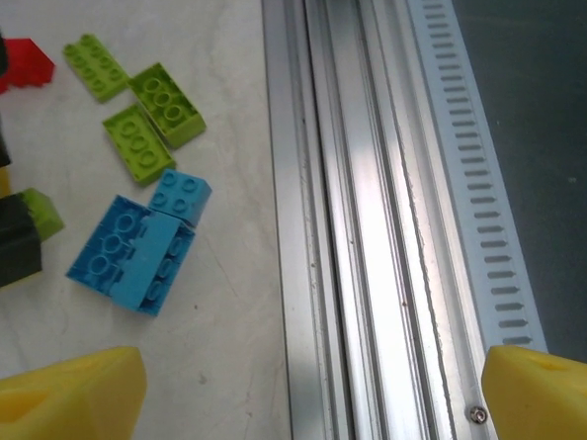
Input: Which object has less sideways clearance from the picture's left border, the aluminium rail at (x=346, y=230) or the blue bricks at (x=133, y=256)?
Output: The blue bricks.
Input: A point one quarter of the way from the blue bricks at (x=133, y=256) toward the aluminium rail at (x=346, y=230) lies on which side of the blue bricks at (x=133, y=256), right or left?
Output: Right.
